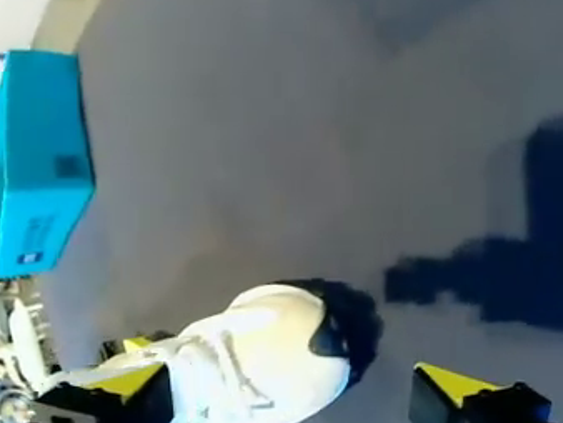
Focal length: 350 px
Prompt: Depth of the spot at pixel (175, 265) from the viewer?
Response: Roughly 34.6 cm

Prompt: Pick the farther one: the shoe seen at (239, 357) or the spot at pixel (528, 218).
Response: The shoe seen at (239, 357)

Prompt: I want to know how far the spot at pixel (320, 272) is from the camera.
Response: Roughly 24.1 cm

